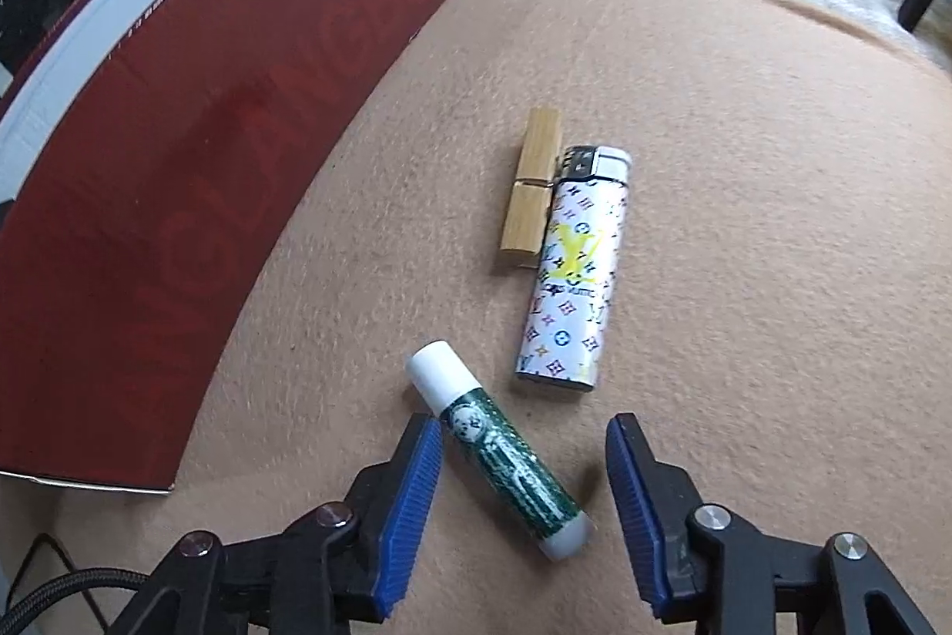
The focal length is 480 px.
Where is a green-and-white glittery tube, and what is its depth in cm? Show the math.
Location: (501, 450)
Edge pixels: (477, 467), (518, 434)
Size in the image = √((518 − 477)² + (467 − 434)²) = 53 px
Actual size ≈ 1.4 cm
Distance from the camera = focal length × actual size ÷ size in the image = 480 × 1.4 ÷ 53 = 12.7 cm
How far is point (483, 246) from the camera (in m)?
0.158
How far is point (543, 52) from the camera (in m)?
0.188
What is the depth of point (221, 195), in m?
0.135
